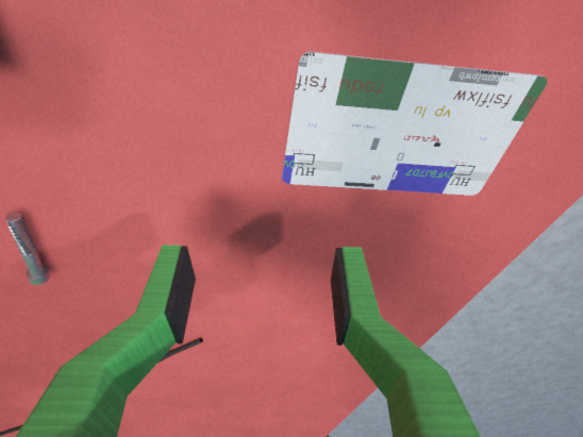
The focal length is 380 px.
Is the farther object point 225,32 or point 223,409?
point 223,409

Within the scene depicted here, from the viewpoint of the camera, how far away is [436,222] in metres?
0.179

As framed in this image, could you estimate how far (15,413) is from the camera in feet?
1.035

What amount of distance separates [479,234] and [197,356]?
19.3 cm

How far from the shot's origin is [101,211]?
0.528 feet

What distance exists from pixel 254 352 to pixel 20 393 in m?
0.188

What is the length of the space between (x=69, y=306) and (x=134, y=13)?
16.9 cm

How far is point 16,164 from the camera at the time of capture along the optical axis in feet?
0.463

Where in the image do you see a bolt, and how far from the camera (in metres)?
(27, 249), 0.165 metres

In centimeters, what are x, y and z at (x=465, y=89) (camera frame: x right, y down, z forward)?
(6.0, -4.4, 13.0)

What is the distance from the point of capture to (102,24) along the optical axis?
108 mm

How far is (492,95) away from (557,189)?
0.066 metres

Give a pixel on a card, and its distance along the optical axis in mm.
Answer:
(402, 123), 138 mm

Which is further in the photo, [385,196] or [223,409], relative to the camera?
[223,409]

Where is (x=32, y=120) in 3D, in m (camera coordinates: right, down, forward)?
(-0.090, -0.034, 0.129)

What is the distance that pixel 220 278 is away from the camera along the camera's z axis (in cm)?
20.0

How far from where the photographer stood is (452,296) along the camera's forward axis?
22.5 cm

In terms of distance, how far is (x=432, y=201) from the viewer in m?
0.169
